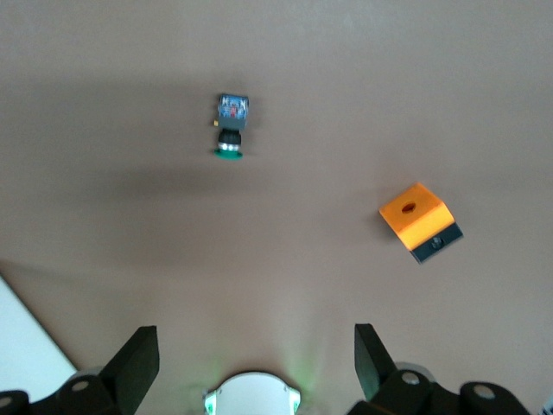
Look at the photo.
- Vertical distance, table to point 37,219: 0.000 m
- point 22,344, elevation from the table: 0.053 m
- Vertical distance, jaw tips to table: 0.321 m
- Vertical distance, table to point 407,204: 0.028 m
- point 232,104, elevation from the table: 0.022 m
